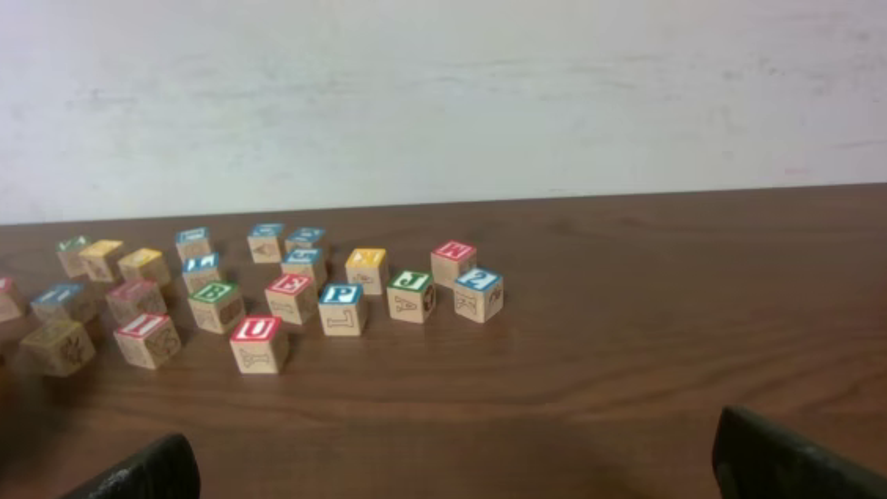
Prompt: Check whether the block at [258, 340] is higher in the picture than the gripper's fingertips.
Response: Yes

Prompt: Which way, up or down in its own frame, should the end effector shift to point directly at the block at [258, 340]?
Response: Down

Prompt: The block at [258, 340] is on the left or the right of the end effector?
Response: Left

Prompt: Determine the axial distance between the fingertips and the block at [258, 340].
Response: 23.6 centimeters

